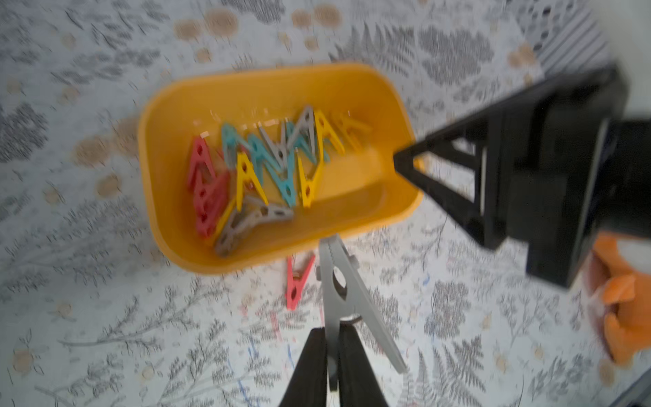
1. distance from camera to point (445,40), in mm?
Point (445,40) sits about 361 millimeters away.
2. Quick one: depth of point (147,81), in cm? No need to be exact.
Around 26 centimeters.
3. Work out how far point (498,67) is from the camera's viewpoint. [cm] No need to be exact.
Depth: 37 centimeters.
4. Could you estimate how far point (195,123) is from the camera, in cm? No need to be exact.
The camera is 24 centimeters from point (195,123).
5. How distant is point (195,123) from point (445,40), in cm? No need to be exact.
~38 centimeters
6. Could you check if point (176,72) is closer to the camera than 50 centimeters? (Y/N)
Y.
